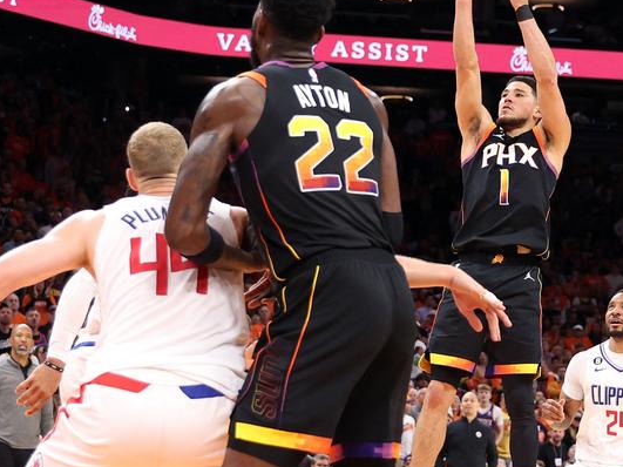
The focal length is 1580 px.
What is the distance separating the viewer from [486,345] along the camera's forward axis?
957 centimetres

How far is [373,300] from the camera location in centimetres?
534

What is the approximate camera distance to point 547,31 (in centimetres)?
3616

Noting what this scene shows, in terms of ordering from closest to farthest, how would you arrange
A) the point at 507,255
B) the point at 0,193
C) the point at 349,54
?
the point at 507,255
the point at 0,193
the point at 349,54

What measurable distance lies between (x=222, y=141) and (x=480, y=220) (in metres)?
4.23

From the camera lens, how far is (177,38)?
3321 cm

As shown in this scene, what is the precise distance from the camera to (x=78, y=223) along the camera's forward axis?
567cm

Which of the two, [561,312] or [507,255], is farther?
[561,312]

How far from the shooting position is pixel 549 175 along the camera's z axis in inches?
369

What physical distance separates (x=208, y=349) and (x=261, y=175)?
622mm

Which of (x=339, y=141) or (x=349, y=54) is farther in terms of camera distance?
(x=349, y=54)

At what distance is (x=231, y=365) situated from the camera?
18.0 feet

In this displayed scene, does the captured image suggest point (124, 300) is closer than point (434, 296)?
Yes

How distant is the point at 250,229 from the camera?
5.72 metres

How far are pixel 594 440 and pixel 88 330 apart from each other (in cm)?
403

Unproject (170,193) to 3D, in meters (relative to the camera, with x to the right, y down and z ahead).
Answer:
(-0.53, -0.15, 6.04)

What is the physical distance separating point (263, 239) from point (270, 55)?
28.1 inches

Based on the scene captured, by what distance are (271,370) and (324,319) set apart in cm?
24

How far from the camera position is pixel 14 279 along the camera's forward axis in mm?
5411

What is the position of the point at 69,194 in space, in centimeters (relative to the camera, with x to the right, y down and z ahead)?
(-420, -69, 2786)

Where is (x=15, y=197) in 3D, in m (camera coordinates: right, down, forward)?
(-4.84, -0.59, 26.30)

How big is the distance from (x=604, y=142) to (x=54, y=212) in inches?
603

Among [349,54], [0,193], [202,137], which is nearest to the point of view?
[202,137]
